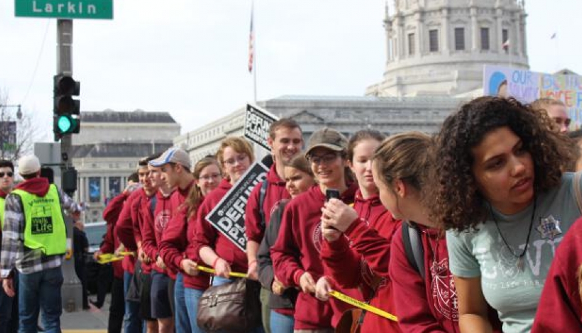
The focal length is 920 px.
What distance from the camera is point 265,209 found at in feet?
17.5

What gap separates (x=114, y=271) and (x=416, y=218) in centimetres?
669

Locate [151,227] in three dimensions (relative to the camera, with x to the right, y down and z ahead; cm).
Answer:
(-109, 47, 717)

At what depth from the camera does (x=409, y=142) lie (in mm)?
2973

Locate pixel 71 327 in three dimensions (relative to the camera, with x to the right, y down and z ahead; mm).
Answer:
(-2491, 1824, 10397)

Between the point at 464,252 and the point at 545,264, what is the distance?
27 centimetres

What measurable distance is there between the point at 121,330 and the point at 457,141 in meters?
7.36

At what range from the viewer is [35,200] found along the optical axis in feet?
25.7

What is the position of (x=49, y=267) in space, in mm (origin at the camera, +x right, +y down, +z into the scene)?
(-2038, 850, 7737)

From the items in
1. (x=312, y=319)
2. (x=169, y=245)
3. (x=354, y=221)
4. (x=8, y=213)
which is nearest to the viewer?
(x=354, y=221)

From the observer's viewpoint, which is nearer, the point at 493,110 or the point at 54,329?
the point at 493,110

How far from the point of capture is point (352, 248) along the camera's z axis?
367cm

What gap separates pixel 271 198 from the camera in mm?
5316

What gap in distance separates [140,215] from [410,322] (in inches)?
202

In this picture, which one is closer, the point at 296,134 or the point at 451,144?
the point at 451,144

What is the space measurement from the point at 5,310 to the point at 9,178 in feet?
3.97

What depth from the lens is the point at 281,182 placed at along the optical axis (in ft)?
17.5

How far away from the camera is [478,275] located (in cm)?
254

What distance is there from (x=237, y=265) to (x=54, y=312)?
7.86ft

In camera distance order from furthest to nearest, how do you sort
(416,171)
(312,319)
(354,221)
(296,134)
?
(296,134) > (312,319) > (354,221) > (416,171)

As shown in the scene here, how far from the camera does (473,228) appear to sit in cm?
245

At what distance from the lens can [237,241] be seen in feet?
19.3

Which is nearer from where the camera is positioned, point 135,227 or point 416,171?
point 416,171
